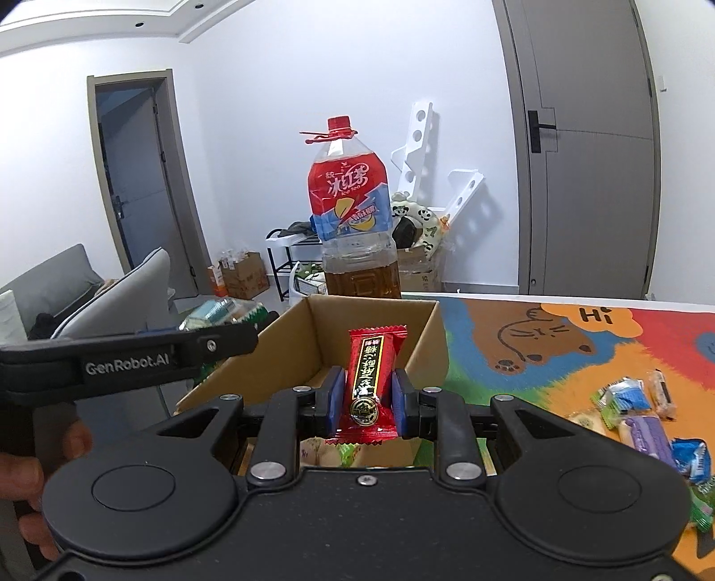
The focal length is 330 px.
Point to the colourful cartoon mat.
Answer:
(559, 358)

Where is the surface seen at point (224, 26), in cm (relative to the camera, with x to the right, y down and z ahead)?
(-109.8, -207.2, 176.7)

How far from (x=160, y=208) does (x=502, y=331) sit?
9.669 ft

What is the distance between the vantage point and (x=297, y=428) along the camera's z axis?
7.7 centimetres

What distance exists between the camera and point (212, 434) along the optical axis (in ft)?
0.22

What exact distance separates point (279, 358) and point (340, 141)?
282 millimetres

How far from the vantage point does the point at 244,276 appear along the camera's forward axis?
2468 mm

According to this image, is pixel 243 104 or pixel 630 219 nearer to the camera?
pixel 630 219

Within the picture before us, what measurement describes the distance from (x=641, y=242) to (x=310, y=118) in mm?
2170

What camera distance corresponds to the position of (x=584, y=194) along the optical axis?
1484 mm

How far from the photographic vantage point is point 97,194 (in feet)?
5.34

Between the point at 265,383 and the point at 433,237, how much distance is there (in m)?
1.46

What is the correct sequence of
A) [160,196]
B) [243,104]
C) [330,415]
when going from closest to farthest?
[330,415]
[243,104]
[160,196]

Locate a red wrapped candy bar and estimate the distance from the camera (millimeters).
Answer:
(370, 385), 128 millimeters

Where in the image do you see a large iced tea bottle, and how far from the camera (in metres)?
(353, 215), 0.424 metres

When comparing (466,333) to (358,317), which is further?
(466,333)

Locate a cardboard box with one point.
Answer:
(380, 322)

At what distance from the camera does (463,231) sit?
1.88m

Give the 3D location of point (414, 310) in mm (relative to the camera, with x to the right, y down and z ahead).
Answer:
(46, 15, 322)

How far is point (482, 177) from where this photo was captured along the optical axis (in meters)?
1.54

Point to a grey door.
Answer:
(590, 148)

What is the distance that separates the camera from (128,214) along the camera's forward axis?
245.5 centimetres
